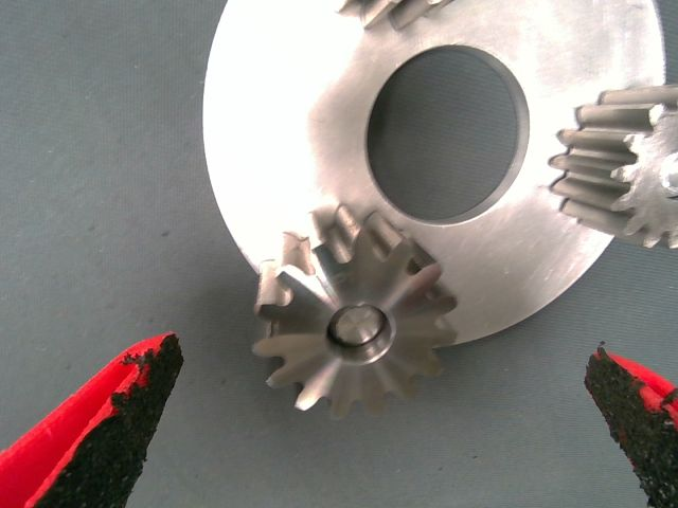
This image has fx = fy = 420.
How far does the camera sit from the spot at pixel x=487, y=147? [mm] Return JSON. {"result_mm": 129}
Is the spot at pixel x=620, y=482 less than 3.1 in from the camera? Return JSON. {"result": false}
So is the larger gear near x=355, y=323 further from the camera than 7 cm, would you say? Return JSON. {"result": true}
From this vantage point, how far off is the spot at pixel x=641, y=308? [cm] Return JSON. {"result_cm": 16.2}
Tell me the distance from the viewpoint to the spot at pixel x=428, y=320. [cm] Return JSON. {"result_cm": 10.1}
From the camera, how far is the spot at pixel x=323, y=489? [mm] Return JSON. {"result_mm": 166}
